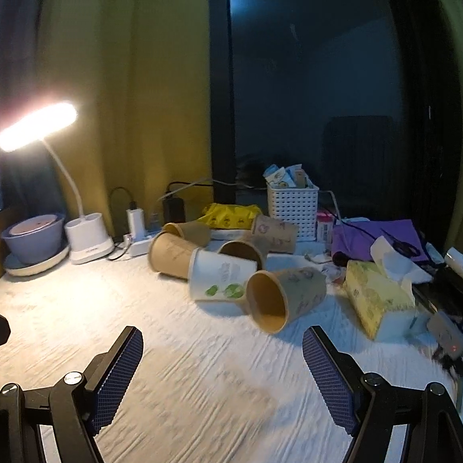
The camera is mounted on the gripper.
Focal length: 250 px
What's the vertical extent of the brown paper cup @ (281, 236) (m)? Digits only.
0.065
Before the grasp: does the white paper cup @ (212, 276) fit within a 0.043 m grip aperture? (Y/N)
N
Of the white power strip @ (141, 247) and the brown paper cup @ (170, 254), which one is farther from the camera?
white power strip
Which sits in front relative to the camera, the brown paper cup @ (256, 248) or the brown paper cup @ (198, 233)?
brown paper cup @ (256, 248)
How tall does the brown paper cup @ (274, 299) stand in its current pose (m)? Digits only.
0.071
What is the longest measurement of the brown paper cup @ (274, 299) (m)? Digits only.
0.096
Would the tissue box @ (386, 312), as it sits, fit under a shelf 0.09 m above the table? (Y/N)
Y
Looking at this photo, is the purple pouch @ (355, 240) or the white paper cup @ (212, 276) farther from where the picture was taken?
purple pouch
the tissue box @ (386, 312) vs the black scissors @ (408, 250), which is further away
black scissors
